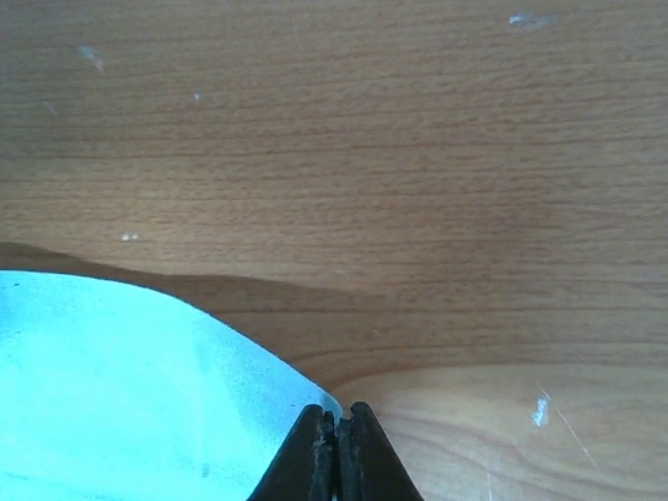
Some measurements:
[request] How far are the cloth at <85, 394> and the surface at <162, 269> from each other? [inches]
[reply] I get 1.6 in.
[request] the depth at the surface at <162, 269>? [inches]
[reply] About 4.8 in.
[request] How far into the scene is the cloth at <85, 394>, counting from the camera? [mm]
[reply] Its depth is about 128 mm.
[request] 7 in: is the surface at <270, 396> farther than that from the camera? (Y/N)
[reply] N.
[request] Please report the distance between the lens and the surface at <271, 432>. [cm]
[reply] Around 12.2 cm.
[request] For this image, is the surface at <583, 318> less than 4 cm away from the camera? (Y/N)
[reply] N.
